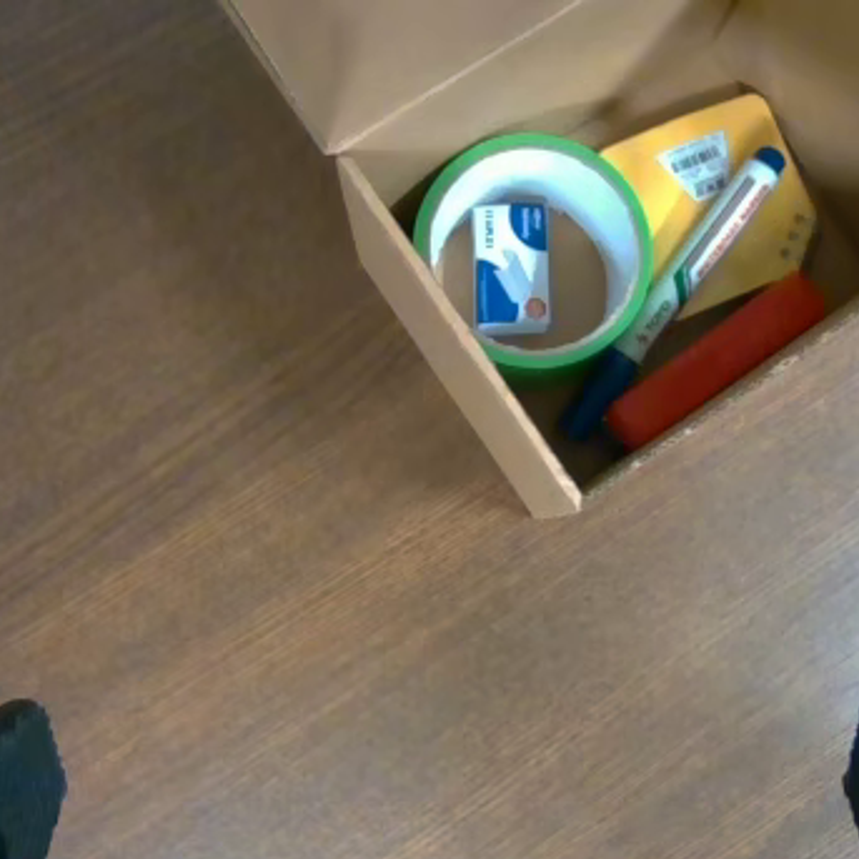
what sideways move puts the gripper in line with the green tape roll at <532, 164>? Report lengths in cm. 2.6 cm to the right
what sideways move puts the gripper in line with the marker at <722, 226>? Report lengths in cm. 10.6 cm to the right
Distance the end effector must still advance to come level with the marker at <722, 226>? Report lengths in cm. 27.0 cm
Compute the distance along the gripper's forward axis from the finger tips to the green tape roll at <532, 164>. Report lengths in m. 0.260 m
